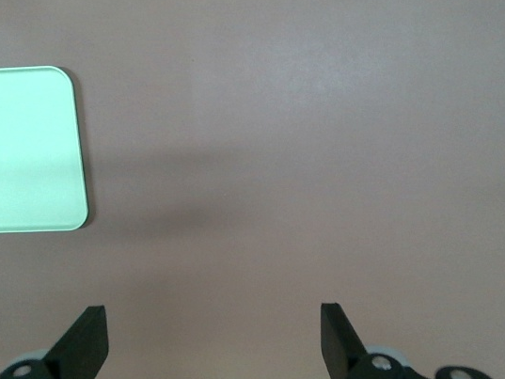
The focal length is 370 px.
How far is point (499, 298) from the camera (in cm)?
61.4
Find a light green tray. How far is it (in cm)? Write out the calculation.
Position in the image: (8, 168)
Edges: (5, 69), (11, 231)
Span in the image = sqrt((11 - 5)^2 + (231 - 69)^2) = 162 px
Physical span: about 26.7 cm
Depth = focal length * physical span / span in the image = 370 * 26.7 / 162 = 61.0 cm
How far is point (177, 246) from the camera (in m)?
0.62
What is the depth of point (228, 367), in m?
0.65
